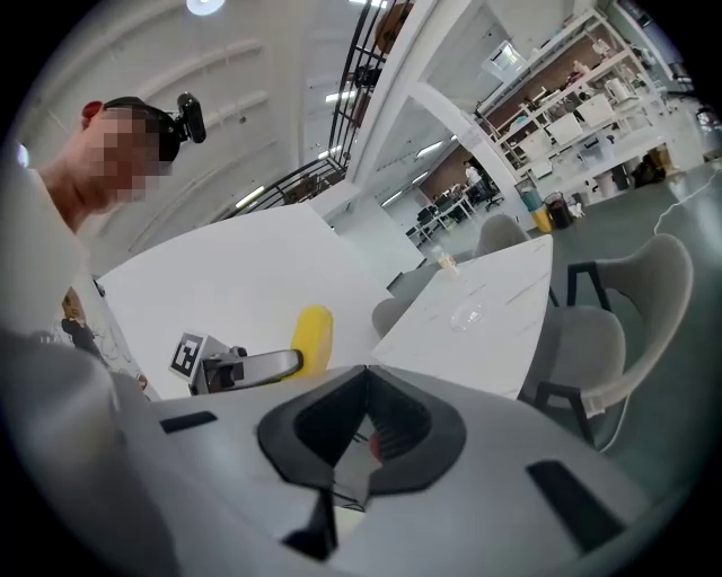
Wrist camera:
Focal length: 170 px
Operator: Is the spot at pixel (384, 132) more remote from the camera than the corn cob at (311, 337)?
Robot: yes
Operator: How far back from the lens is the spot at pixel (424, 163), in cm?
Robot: roughly 480.9 cm
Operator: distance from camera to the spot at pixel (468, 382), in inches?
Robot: roughly 13.8 in
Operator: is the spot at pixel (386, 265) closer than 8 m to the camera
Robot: yes
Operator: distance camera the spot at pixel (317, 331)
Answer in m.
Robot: roughly 0.196 m
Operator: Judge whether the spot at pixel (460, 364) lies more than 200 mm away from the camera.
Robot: yes
